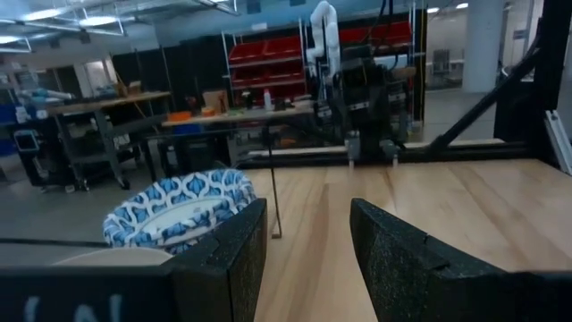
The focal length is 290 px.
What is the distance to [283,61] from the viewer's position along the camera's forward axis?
139.51 inches

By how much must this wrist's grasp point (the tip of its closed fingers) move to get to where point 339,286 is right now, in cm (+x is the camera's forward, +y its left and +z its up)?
(23.7, -5.1, -12.8)

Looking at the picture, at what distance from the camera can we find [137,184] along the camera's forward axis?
347.4cm

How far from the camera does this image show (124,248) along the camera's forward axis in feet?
0.899

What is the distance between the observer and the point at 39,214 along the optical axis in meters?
2.987

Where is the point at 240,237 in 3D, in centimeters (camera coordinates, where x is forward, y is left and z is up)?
(7.3, 1.2, -1.8)

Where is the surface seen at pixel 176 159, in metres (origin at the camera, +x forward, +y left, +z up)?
(2.994, 1.155, 0.047)

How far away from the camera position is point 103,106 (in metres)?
3.358

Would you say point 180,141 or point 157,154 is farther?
point 157,154

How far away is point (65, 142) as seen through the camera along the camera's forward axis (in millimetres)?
3296

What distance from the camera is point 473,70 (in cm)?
429.2

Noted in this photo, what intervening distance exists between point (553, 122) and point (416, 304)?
773 millimetres

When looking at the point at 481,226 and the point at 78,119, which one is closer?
the point at 481,226

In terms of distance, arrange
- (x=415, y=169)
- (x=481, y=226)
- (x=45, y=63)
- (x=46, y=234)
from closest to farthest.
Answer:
1. (x=481, y=226)
2. (x=415, y=169)
3. (x=46, y=234)
4. (x=45, y=63)

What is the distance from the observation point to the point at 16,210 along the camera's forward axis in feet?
10.316

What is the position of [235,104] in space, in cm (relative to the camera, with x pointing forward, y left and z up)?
(357.7, 64.9, 74.1)

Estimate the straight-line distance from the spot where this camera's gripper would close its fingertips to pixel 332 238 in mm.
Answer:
354

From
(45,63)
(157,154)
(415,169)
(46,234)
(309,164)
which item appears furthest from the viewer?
(45,63)

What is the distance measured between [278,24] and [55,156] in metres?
3.324

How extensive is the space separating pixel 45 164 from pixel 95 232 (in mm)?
1745

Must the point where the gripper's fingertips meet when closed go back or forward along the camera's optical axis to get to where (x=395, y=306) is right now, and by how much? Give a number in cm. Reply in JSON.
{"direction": "back", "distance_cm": 3.5}

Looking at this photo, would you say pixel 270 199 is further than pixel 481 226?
Yes

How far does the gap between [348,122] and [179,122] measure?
3037 mm

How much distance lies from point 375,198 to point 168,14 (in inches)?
193.78

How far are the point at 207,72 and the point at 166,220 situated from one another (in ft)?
12.994

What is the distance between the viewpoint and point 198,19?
170.02 inches

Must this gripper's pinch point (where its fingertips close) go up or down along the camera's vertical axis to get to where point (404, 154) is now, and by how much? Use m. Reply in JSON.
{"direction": "up", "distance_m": 0.044}
